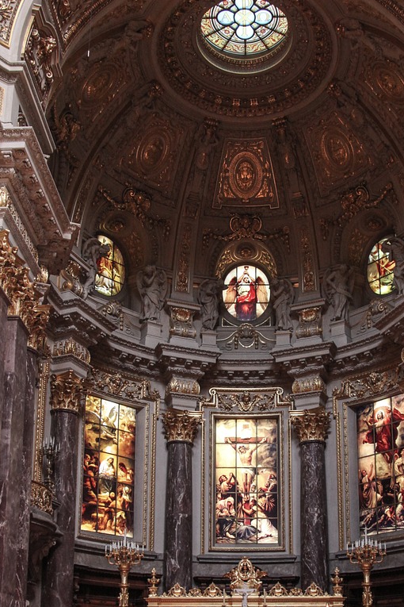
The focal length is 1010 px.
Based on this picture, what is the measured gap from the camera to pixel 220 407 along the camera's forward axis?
3087 centimetres

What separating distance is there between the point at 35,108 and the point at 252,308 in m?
13.0

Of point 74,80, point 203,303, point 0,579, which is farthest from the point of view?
point 203,303

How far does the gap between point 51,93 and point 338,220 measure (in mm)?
11438

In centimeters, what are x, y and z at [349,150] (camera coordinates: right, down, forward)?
(443, -458, 3003)

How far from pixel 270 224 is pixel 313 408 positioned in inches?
247

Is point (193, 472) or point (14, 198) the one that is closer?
point (14, 198)

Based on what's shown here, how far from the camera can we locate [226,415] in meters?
30.8

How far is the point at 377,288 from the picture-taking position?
30.3 m

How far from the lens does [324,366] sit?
29.8 meters

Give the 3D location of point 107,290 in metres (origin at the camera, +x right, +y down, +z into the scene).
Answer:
(-2.84, -0.39, 30.51)

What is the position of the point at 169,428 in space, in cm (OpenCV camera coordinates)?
(-96, 363, 2978)

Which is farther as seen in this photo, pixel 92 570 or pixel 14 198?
pixel 92 570

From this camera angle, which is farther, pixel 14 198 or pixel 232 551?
pixel 232 551

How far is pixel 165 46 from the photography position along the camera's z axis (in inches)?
1119

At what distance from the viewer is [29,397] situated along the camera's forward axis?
2166cm

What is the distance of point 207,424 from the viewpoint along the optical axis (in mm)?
30671

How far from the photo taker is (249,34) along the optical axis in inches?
1173

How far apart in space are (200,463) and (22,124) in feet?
43.5

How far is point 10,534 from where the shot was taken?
1936cm

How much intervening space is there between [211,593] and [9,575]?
199 inches

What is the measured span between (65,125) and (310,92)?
7.52m

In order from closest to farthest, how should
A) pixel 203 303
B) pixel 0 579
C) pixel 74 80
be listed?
1. pixel 0 579
2. pixel 74 80
3. pixel 203 303
